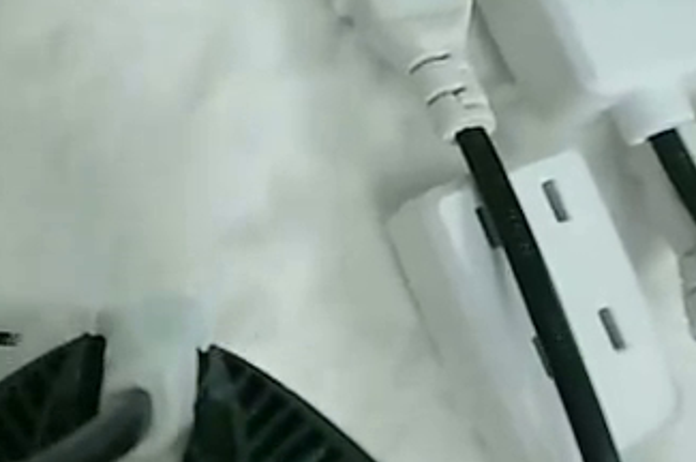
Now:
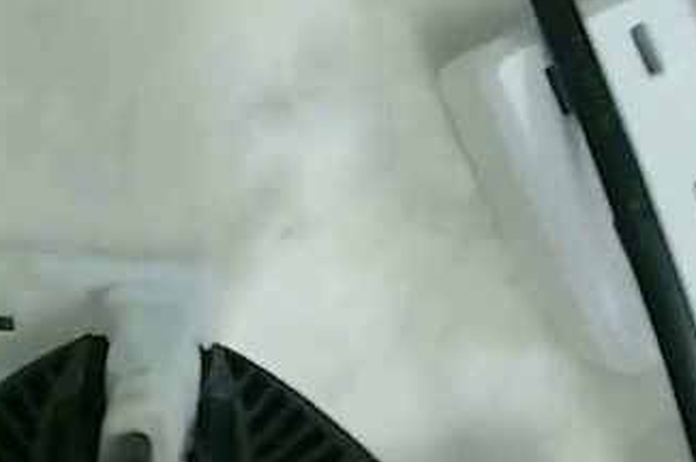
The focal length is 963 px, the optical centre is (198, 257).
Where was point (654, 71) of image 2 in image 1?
[562, 219]
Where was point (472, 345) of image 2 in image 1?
[415, 458]
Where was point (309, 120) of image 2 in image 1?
[279, 249]
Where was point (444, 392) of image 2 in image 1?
out of view
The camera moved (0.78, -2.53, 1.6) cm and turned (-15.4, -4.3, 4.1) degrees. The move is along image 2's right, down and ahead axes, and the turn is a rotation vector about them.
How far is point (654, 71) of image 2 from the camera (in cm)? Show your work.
Same point in image 1: (562, 219)
Lens distortion: small
Corrected for the turn = (562, 219) rotated by (15.4, 4.3, -4.1) degrees = (656, -87)
Parallax in y = -87 − 71 = -158 px
Pixels from centre = -87 − 257 = -344 px
Depth = (focal length × move down − pixels from centre × move ahead) / parallax = (963 × (-2.53) − (-344) × 1.6) / (-158) = (-2436.39 − (-550.4)) / (-158) = -1885.99 / (-158) = 11.9 cm
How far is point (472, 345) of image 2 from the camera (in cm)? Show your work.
Same point in image 1: (415, 458)
Lens distortion: small
Corrected for the turn = (415, 458) rotated by (15.4, 4.3, -4.1) degrees = (493, 179)
Parallax in y = 179 − 345 = -166 px
Pixels from centre = 179 − 257 = -78 px
Depth = (focal length × move down − pixels from centre × move ahead) / parallax = (963 × (-2.53) − (-78) × 1.6) / (-166) = (-2436.39 − (-124.8)) / (-166) = -2311.59 / (-166) = 13.9 cm
